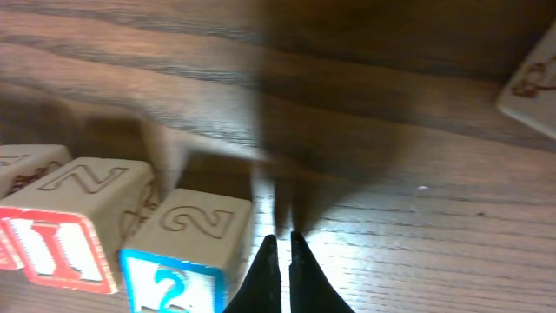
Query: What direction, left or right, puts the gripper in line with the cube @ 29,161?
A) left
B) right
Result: A)
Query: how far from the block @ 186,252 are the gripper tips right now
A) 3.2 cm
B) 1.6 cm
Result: A)
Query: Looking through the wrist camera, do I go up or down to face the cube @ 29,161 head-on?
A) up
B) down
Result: A)
